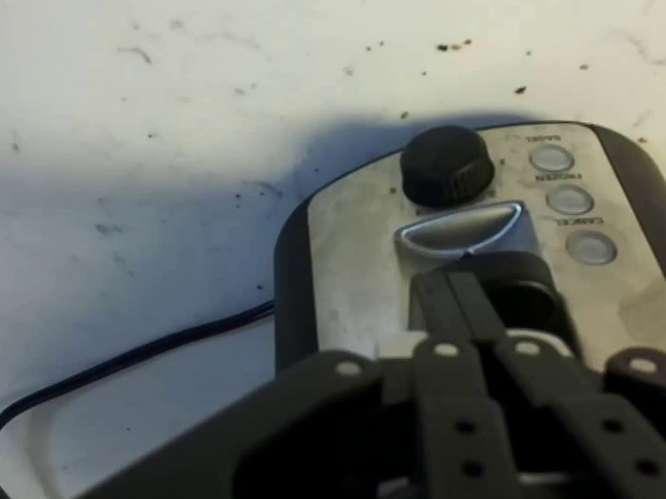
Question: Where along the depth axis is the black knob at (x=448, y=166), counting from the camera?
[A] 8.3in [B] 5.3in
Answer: [A]

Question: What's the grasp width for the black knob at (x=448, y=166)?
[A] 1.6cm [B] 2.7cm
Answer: [B]

